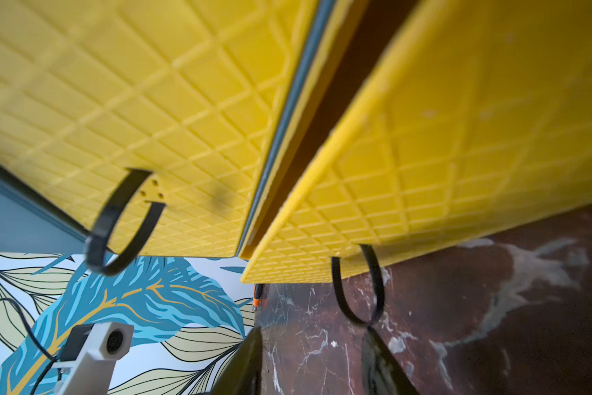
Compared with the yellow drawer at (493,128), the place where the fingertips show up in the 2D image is lower.
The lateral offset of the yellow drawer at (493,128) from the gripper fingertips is 3 centimetres to the right.
